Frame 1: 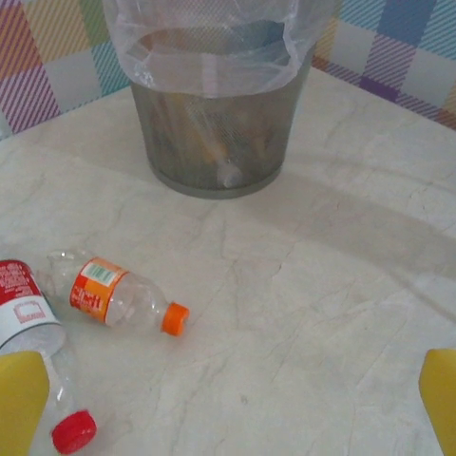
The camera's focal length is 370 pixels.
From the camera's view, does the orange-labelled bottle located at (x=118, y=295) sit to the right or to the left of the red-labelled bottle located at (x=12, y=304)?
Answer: Right
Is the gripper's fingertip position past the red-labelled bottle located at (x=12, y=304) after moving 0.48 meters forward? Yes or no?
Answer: Yes
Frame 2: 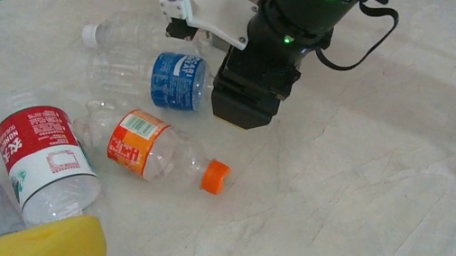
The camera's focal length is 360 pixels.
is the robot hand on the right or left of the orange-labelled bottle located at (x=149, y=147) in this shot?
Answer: Right
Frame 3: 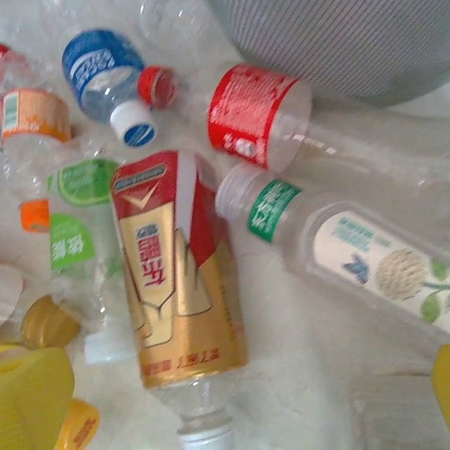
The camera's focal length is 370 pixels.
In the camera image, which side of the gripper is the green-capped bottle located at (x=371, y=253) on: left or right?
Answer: Right
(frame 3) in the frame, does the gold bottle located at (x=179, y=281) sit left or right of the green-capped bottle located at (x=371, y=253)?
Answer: Left
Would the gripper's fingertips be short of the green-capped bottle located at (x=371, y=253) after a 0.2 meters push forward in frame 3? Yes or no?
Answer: No
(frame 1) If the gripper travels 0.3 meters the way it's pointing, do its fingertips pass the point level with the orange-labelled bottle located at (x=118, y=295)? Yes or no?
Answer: Yes
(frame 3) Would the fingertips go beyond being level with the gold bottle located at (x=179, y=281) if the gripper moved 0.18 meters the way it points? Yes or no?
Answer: Yes
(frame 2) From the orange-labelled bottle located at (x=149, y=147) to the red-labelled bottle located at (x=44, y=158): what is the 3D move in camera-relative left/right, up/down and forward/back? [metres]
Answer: Left by 0.081 meters / down by 0.006 meters / back by 0.026 meters
